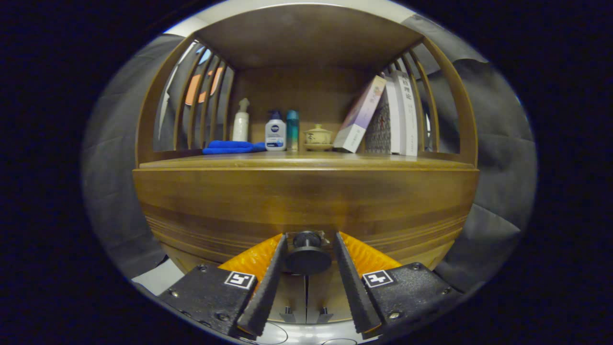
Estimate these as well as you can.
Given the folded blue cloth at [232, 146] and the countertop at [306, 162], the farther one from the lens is the folded blue cloth.
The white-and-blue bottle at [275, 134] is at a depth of 432 millimetres.
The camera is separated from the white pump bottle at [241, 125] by 420 millimetres.
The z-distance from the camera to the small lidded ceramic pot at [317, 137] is 406 millimetres.
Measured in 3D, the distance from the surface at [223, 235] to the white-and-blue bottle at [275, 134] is 356 millimetres.
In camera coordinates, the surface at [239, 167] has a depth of 138 millimetres.
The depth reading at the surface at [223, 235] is 151 millimetres.
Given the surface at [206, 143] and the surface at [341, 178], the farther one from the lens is the surface at [206, 143].
